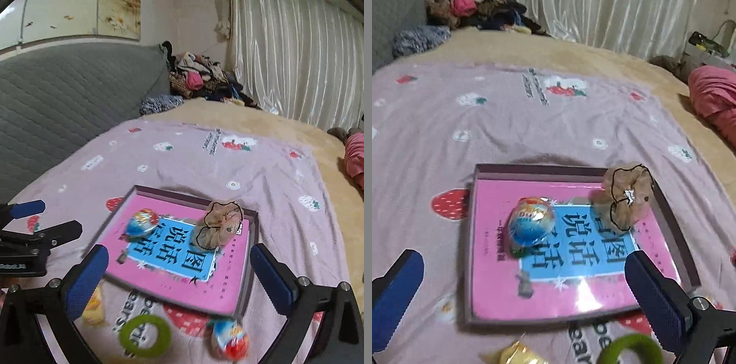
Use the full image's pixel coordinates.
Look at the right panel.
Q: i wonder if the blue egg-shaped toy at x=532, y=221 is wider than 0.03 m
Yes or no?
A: yes
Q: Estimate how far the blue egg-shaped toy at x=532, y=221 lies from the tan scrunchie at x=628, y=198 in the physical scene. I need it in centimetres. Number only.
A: 15.5
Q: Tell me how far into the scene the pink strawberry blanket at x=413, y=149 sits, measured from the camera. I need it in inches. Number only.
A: 15.6
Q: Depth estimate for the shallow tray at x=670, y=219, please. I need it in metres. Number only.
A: 0.338
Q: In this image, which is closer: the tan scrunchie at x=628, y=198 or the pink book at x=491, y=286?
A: pink book
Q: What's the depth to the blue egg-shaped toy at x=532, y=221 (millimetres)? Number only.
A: 278
